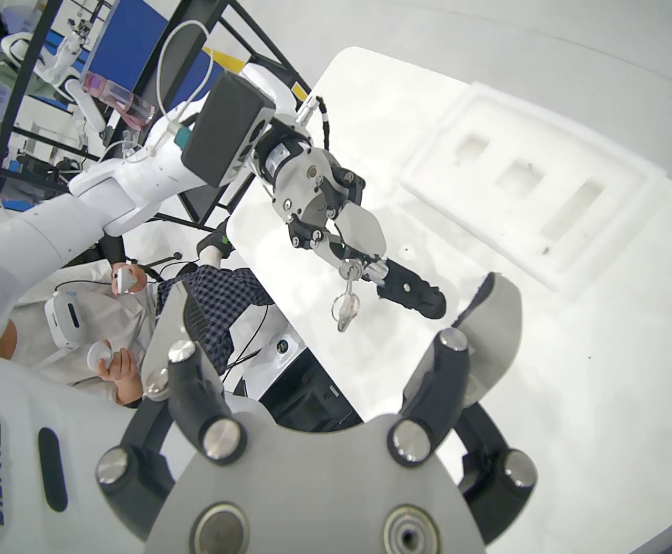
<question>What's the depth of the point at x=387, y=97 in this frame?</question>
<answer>I'd estimate 0.528 meters.</answer>
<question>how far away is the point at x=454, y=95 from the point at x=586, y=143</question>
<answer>The distance is about 0.241 meters.</answer>
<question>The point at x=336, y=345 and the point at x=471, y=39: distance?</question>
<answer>About 1.417 meters, straight-line.</answer>
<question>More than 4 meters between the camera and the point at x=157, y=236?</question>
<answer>No.</answer>
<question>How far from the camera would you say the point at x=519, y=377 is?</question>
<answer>It's about 0.355 meters away.</answer>
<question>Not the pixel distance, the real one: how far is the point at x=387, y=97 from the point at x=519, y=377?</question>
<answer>Somewhere around 0.581 meters.</answer>
